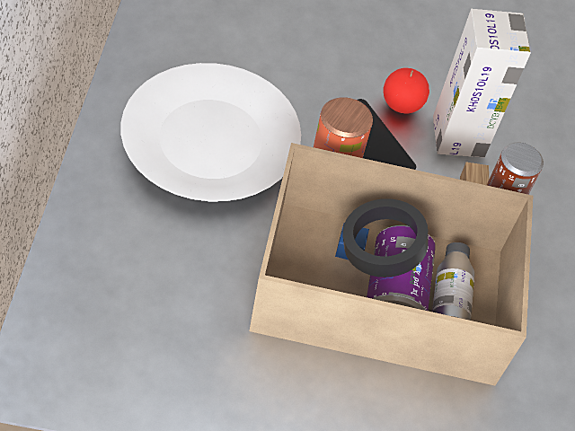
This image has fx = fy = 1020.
**Question:** Which lies at the greater depth: the plate near column 209, row 131 or the spot at column 373, row 347?
**Answer:** the plate near column 209, row 131

**Question:** Report the depth value at the bottle near column 455, row 283. Round it.
**Answer:** 1.2 m

**Question:** Tell me the distance from the viewpoint to the spot at column 432, row 309. Round it.
**Answer:** 1.2 m

**Question:** Which object, the spot at column 316, row 10 or the spot at column 429, row 209, has more distance to the camera?
**Answer:** the spot at column 316, row 10

**Question:** The bottle near column 455, row 283 is how far from the plate near column 209, row 131? Round it.
**Answer:** 0.4 m

**Question:** From the camera, how far is the box near column 481, row 82? Round it.
**Answer:** 1.3 m

**Question:** Depth estimate for the spot at column 375, row 259, please. Round it.
**Answer:** 1.2 m

**Question:** Measure the straight-line distance from the box near column 481, row 82 to the spot at column 316, row 10. Round it.
**Answer:** 0.4 m

